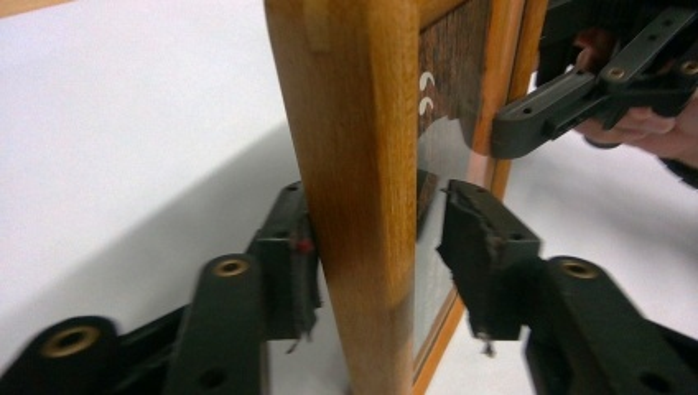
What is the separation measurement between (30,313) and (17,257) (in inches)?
1.11

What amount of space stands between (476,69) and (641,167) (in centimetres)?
34.2

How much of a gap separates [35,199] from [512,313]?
8.41 inches

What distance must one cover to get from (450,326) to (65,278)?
0.18 metres

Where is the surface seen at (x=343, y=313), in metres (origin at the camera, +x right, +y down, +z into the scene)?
(-0.002, 0.031, 0.097)

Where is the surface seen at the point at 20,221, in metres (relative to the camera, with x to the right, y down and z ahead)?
(-0.154, 0.011, 0.166)

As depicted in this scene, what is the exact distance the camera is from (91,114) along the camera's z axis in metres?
0.21

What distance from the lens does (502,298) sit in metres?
0.07

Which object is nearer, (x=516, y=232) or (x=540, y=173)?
(x=516, y=232)

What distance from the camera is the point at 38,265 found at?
158 millimetres

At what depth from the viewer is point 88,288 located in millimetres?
158

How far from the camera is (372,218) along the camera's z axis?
0.227ft

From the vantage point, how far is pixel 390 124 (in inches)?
2.23

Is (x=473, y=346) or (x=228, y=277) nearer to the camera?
(x=228, y=277)

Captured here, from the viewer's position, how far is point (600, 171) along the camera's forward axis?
31.7cm

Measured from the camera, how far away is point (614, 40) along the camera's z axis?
0.568 ft

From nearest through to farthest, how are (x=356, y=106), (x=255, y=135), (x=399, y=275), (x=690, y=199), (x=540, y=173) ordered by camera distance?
(x=356, y=106)
(x=399, y=275)
(x=255, y=135)
(x=540, y=173)
(x=690, y=199)

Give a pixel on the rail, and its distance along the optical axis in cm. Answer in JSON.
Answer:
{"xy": [354, 165], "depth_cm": 6.4}
